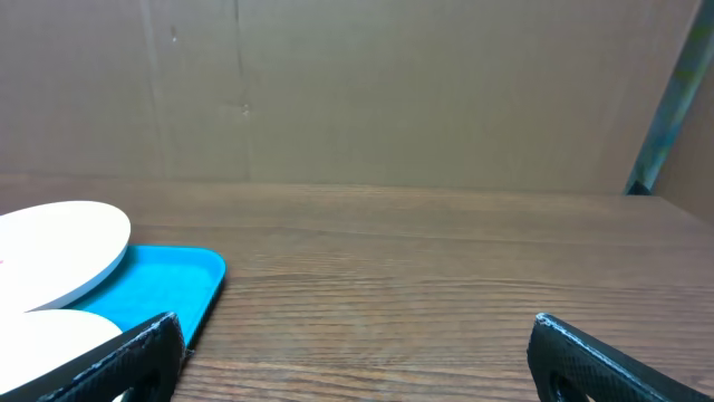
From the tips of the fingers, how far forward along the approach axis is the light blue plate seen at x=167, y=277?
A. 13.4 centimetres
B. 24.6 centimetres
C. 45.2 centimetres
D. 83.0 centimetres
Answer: B.
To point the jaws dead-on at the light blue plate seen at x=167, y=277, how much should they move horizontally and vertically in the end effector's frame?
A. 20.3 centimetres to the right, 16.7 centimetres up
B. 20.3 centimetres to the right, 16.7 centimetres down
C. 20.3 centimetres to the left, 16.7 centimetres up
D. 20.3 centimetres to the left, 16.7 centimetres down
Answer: D.
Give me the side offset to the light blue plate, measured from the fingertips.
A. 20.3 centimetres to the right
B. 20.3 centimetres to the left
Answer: B.
